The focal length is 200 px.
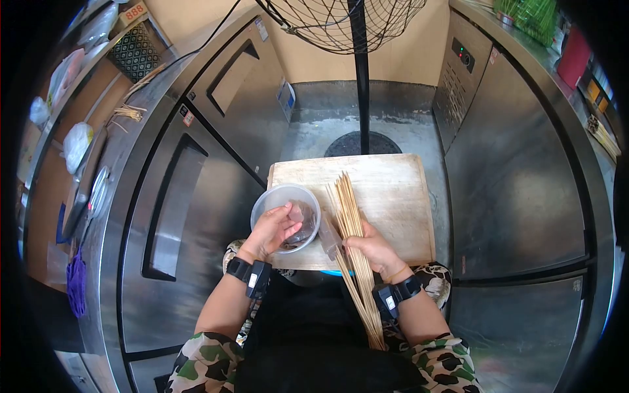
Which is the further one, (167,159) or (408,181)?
(408,181)

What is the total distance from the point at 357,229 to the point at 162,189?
405 millimetres

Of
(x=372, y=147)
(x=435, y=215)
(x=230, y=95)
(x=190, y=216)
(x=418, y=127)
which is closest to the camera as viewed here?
(x=190, y=216)

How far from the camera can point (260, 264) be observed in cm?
32.2

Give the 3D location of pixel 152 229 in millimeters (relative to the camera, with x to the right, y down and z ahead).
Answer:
(-332, 55, 286)

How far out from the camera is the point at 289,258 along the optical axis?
0.535 metres

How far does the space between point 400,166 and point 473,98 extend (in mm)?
406

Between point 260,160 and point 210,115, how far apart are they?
30.8cm

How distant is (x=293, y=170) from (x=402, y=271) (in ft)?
1.464

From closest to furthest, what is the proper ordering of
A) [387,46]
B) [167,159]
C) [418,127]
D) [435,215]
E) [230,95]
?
[167,159] < [230,95] < [387,46] < [435,215] < [418,127]

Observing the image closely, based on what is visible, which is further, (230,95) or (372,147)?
(372,147)

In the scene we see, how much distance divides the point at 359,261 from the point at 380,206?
0.214 metres

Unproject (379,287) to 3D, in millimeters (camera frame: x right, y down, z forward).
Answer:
(98, 149, 317)

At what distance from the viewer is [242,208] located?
64.6 centimetres

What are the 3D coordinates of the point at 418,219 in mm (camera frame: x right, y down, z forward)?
(265, 51, 516)

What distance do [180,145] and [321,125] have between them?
37.72 inches

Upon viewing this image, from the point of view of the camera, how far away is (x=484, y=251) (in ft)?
1.458

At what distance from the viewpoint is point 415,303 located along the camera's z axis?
298 millimetres

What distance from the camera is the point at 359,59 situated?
0.445 meters

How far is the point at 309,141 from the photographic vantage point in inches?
45.19

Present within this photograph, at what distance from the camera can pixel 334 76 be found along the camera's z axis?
3.027 feet

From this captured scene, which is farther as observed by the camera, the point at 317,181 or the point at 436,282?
the point at 317,181

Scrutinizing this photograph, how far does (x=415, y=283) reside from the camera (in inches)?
12.45
